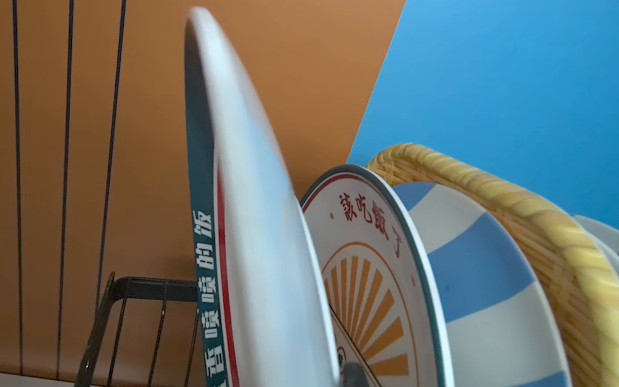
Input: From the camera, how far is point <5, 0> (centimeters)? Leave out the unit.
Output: 27.8
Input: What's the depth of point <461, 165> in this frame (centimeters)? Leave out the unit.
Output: 18.6
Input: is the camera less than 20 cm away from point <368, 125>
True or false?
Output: False
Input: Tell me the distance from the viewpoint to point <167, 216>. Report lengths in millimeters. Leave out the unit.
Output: 370
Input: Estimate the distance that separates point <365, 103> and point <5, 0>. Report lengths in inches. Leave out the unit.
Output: 11.1
